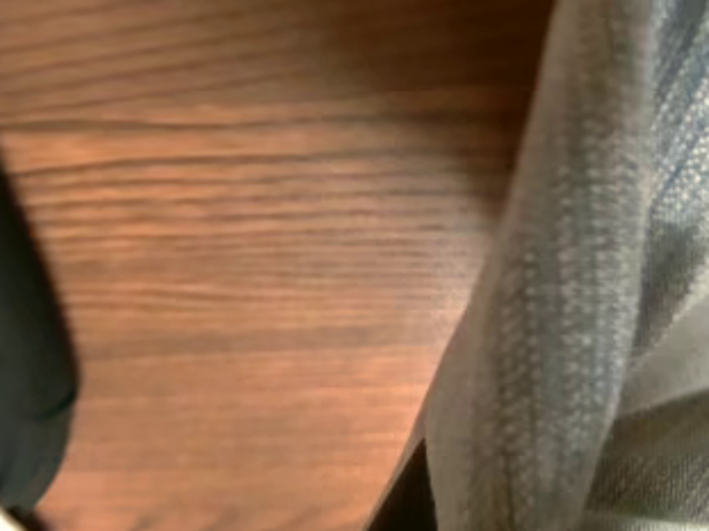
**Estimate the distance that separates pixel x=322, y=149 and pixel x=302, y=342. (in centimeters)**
The distance is about 6.7 centimeters.

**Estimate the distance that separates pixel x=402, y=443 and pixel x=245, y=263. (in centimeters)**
The distance is about 8.6 centimeters.

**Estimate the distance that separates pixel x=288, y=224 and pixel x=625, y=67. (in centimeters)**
The distance is about 12.4 centimeters.

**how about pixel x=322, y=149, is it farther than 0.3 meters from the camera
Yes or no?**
no

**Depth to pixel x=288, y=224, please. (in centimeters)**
About 19.3 centimeters from the camera.

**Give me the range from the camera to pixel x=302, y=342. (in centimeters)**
Approximately 22.2 centimeters.

